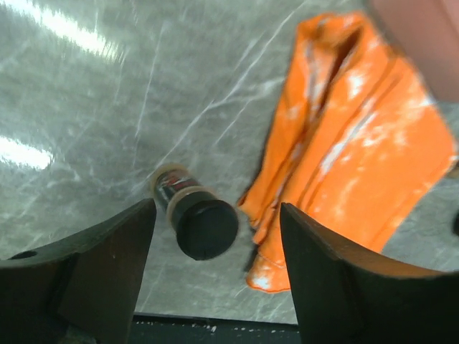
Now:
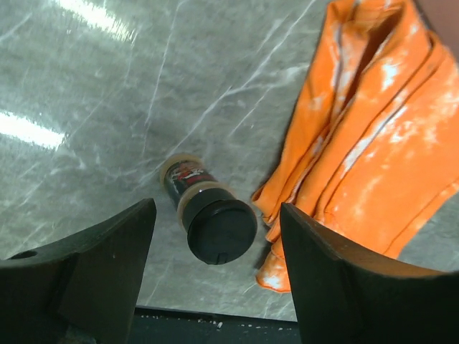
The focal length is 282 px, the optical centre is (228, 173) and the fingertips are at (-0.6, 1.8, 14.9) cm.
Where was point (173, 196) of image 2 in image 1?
[163, 203]
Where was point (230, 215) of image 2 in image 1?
[213, 214]
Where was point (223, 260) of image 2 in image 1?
[209, 255]
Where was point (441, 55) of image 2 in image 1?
[401, 66]
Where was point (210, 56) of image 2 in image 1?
[192, 73]
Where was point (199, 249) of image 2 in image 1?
[187, 246]
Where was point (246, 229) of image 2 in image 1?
[229, 226]
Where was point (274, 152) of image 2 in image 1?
[256, 159]
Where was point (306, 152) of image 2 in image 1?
[286, 158]
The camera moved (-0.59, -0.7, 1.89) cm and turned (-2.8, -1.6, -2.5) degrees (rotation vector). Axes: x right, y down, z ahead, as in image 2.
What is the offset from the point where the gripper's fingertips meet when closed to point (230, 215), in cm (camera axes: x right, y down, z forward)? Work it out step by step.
In image 1: (213, 214)
Lens distortion: small
Corrected for the turn = (213, 214) rotated by (2.8, 1.6, 2.5) degrees = (219, 199)
Shift in y = 199 - 215 = -16 px
Pixels from centre = 199 - 173 = 26 px
Depth = (focal length * move down - pixels from centre * move ahead) / shift = (282 * (-0.7) - 26 * 1.89) / (-16) = (-197.4 - 49.14) / (-16) = -246.54 / (-16) = 15.4 cm
Right of the camera = (x - centre x) * depth / focal length = (230 - 228) * 15.4 / 282 = 0.1 cm
Down from the camera = (y - centre y) * depth / focal length = (215 - 173) * 15.4 / 282 = 2.3 cm
From the fingertips = (right, down, depth) - fingertips = (0.1, 2.3, 15.4) - (-0.6, 1.8, 14.9) = (0.7, 0.5, 0.5) cm
Between the fingers? yes
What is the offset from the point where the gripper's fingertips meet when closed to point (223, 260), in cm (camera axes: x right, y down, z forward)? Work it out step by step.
In image 1: (209, 255)
Lens distortion: small
Corrected for the turn = (209, 255) rotated by (2.8, 1.6, 2.5) degrees = (214, 239)
Shift in y = 239 - 260 = -21 px
Pixels from centre = 239 - 173 = 66 px
Depth = (focal length * move down - pixels from centre * move ahead) / shift = (282 * (-0.7) - 66 * 1.89) / (-21) = (-197.4 - 124.74) / (-21) = -322.14 / (-21) = 15.3 cm
Right of the camera = (x - centre x) * depth / focal length = (223 - 228) * 15.3 / 282 = -0.3 cm
Down from the camera = (y - centre y) * depth / focal length = (260 - 173) * 15.3 / 282 = 4.7 cm
From the fingertips = (right, down, depth) - fingertips = (-0.3, 4.7, 15.3) - (-0.6, 1.8, 14.9) = (0.3, 2.9, 0.4) cm
Between the fingers? no
